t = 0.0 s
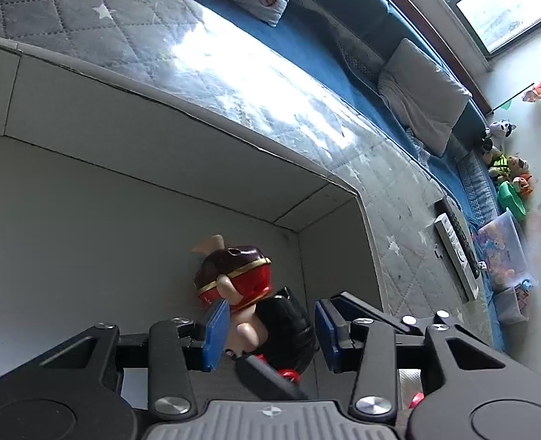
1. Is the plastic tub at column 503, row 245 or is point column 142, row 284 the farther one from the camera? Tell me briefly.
The plastic tub at column 503, row 245 lies farther out.
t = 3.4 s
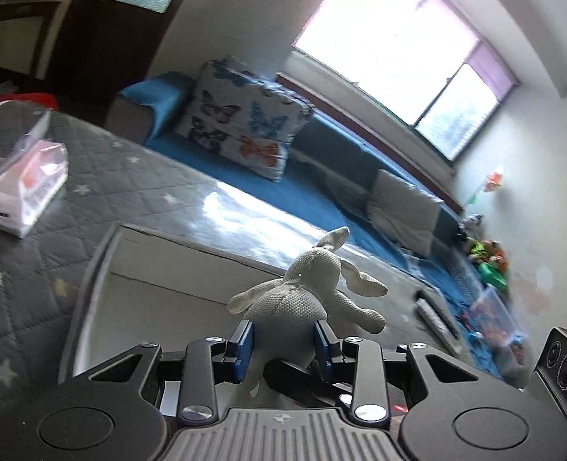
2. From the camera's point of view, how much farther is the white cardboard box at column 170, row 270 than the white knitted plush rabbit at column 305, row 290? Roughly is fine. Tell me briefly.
My estimate is 12cm.
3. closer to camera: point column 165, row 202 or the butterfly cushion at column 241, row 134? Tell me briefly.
Point column 165, row 202 is nearer the lens.
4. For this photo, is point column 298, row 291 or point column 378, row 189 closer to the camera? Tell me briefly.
That would be point column 298, row 291.
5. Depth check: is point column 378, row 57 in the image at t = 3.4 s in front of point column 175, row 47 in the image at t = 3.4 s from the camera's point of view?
no
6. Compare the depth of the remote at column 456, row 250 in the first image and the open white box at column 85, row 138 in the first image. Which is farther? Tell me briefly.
It's the remote.
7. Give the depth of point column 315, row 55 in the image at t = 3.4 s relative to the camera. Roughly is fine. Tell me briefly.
Depth: 223cm.
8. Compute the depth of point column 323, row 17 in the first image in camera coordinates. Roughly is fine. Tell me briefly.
About 145cm.
